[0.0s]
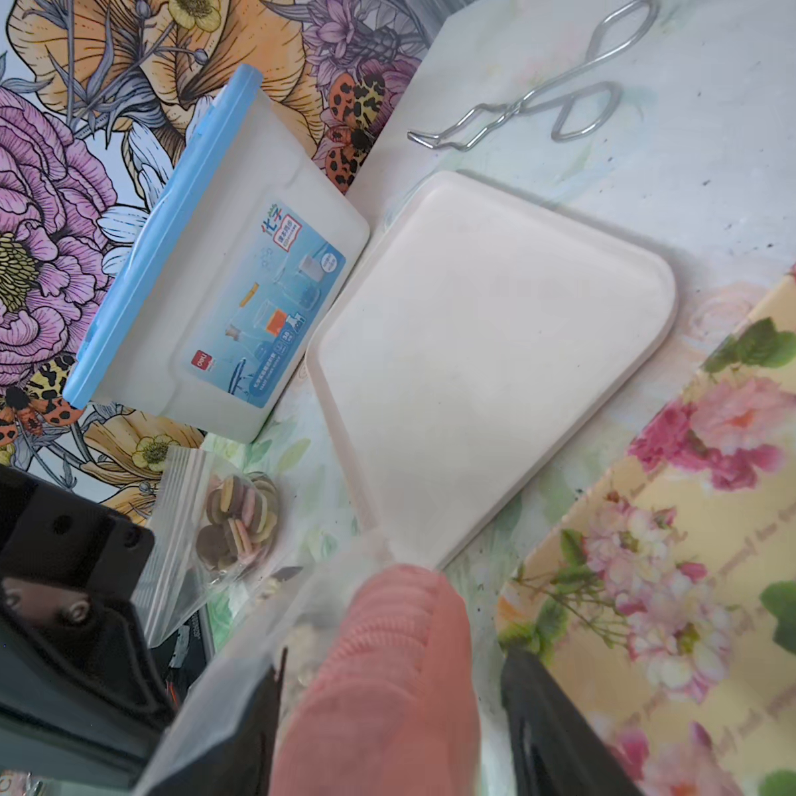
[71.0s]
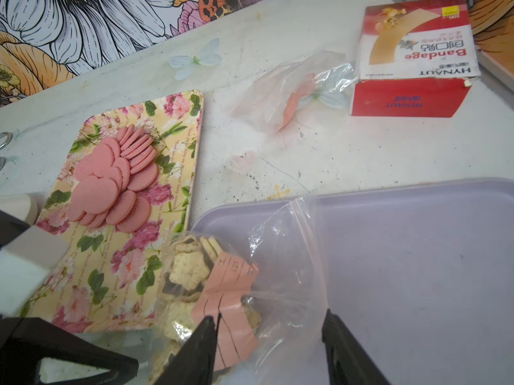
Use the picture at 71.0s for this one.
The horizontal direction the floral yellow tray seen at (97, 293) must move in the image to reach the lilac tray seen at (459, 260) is right.
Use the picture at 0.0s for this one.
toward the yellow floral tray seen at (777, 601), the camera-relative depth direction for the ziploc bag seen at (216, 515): closer
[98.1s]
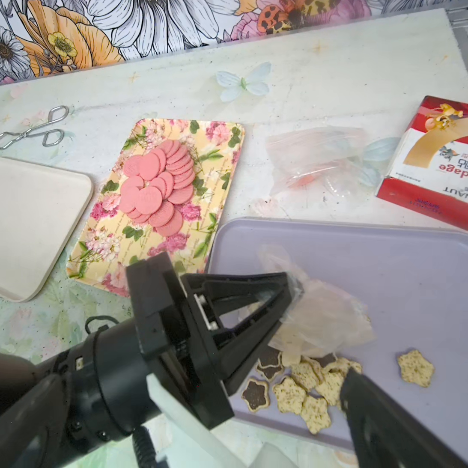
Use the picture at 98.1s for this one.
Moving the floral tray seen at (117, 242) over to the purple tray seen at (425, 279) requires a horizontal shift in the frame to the right.
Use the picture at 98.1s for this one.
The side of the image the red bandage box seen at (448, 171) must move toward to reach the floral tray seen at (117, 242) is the left.
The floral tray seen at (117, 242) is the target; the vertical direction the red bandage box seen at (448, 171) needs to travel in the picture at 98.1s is down.
